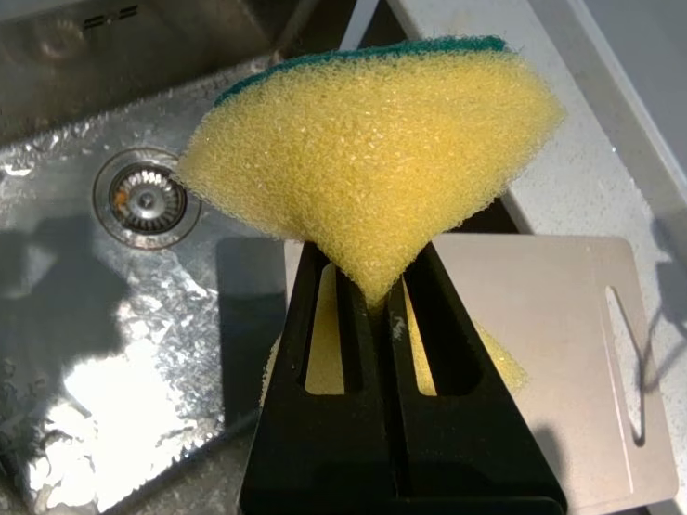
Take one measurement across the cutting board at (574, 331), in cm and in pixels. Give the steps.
Actual size ≈ 25.6 cm
Edge pixels: (527, 235), (658, 501)
Apparent size = sqrt((658 - 527)^2 + (501 - 235)^2) = 297 px
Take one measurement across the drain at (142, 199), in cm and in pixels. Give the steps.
Actual size ≈ 10.8 cm
Edge pixels: (119, 155), (167, 245)
Apparent size = sqrt((167 - 119)^2 + (245 - 155)^2) = 102 px
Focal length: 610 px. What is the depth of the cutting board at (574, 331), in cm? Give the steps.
Depth = focal length * actual size / apparent size = 610 * 25.6 / 297 = 52.6 cm
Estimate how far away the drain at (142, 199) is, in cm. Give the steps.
Depth = focal length * actual size / apparent size = 610 * 10.8 / 102 = 64.6 cm
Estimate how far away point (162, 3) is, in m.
0.504
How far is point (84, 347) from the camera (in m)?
0.570
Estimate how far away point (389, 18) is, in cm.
53.8
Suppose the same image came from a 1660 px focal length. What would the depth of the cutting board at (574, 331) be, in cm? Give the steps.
Depth = focal length * actual size / apparent size = 1660 * 25.6 / 297 = 143.1 cm
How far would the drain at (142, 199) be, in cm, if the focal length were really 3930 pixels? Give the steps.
Depth = focal length * actual size / apparent size = 3930 * 10.8 / 102 = 416.1 cm
